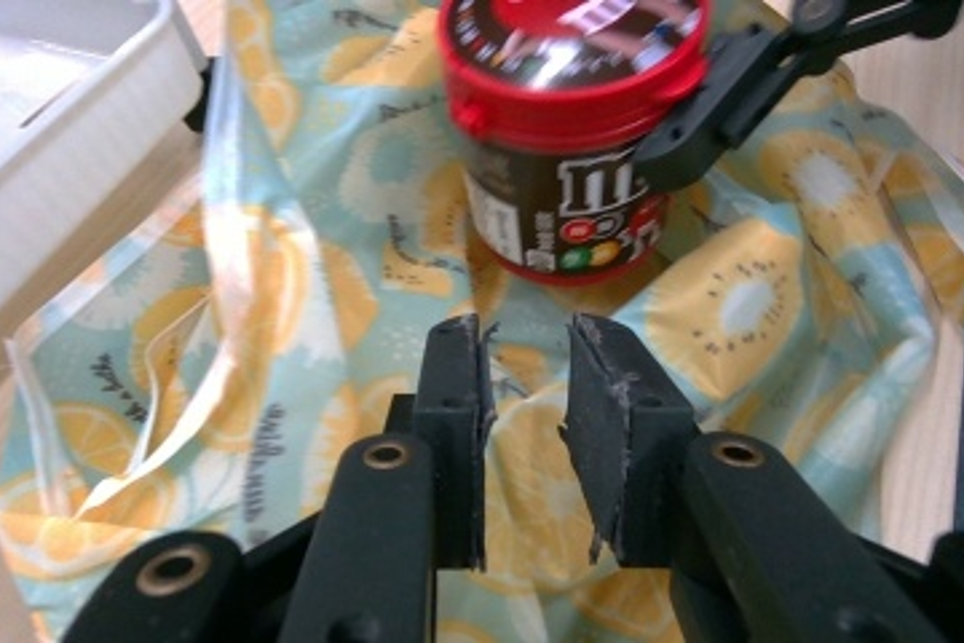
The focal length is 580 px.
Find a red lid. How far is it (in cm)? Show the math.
Location: (569, 70)
Opposite edges: (445, 76), (702, 76)
Size in pixels = 702 - 445 = 257 px
Actual size ~ 6.0 cm
Depth = focal length * actual size / size in pixels = 580 * 6.0 / 257 = 13.5 cm
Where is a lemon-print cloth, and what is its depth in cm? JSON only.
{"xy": [220, 354], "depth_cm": 12.7}
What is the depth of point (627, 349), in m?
0.083
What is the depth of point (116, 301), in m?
0.180
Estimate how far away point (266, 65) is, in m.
0.167
